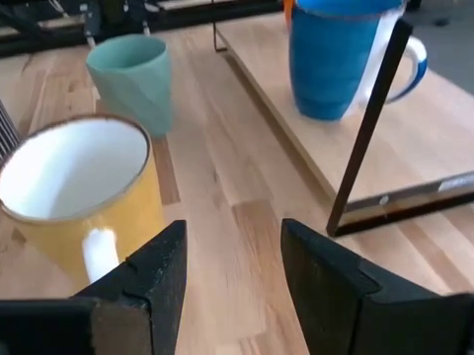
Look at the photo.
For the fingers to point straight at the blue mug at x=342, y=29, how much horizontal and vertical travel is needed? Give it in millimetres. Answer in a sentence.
To center the blue mug at x=342, y=29 on the tool axis, the gripper moves 90 mm right and 77 mm up.
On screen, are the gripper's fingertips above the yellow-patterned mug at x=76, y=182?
No.
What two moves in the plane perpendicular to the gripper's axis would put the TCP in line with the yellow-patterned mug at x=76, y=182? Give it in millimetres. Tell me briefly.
Move the gripper 108 mm left and 31 mm down.
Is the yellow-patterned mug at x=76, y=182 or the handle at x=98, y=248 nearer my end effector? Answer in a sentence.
Between the yellow-patterned mug at x=76, y=182 and the handle at x=98, y=248, the closer to the fingers is the handle.
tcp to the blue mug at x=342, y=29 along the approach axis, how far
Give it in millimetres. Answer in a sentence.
The forward offset of the blue mug at x=342, y=29 from the gripper's fingertips along the approach axis is 168 mm.
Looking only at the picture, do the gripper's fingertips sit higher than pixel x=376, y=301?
Yes.
